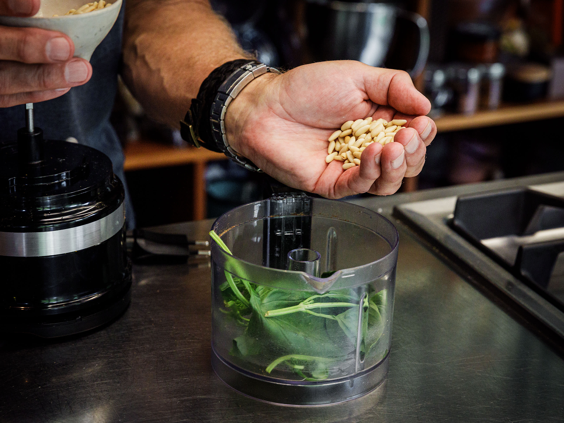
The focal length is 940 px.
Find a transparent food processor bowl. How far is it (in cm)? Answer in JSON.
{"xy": [303, 299], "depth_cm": 58.7}
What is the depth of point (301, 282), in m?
0.578
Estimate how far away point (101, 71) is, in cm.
86.9
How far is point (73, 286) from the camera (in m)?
0.640
